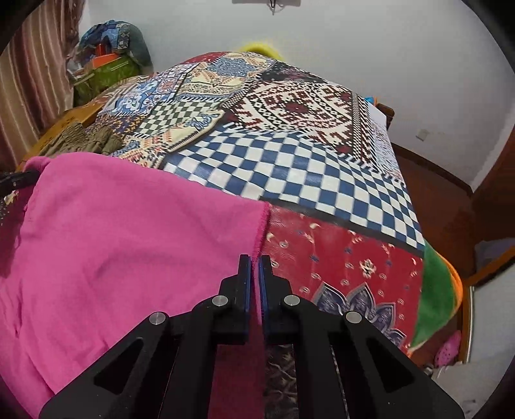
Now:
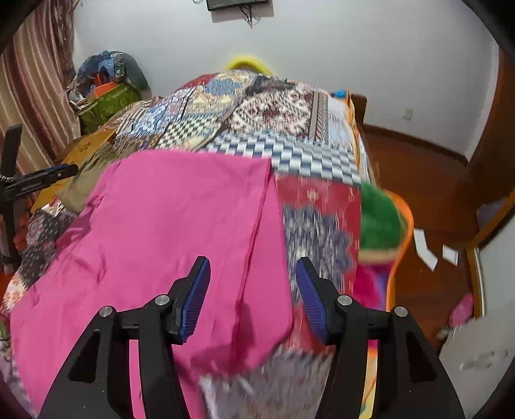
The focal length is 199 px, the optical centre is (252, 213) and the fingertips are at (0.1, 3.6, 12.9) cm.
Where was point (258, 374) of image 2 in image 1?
out of view
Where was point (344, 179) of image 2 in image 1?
[408, 239]
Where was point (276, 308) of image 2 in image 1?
out of view
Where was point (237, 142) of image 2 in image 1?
[247, 143]
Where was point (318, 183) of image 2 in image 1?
[376, 246]
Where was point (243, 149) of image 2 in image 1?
[258, 157]
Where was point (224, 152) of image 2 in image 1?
[225, 157]
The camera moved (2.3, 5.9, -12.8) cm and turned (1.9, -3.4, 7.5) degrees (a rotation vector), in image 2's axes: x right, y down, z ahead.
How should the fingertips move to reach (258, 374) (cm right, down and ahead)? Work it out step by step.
Same point in image 1: out of view, so can't triangulate
Depth ≈ 13.2 cm
Right of the camera ≈ 0.6 cm
Down from the camera ≈ 14.1 cm
Offset = (right, down, depth) - fingertips = (0.6, 14.1, 13.2) - (0.1, 3.6, 12.9) = (0.5, 10.5, 0.3) cm
Between the fingers? no
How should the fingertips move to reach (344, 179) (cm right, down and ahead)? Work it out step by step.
Same point in image 1: (408, 239)
Lens distortion: too large to triangulate
Depth ≈ 26.3 cm
Right of the camera ≈ 13.4 cm
Down from the camera ≈ -5.0 cm
Offset = (right, down, depth) - fingertips = (13.4, -5.0, 26.3) - (0.1, 3.6, 12.9) = (13.3, -8.6, 13.4) cm
Between the fingers? no
